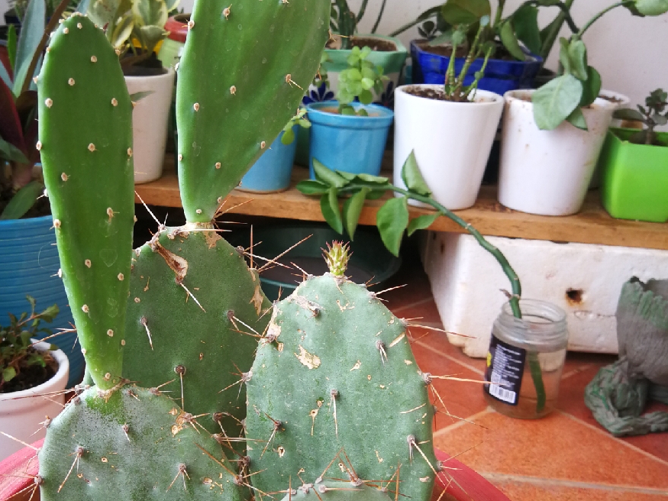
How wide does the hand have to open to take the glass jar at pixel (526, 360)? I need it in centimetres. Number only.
8.3
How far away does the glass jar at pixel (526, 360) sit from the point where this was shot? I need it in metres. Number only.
1.245
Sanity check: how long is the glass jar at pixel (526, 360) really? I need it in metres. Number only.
0.132
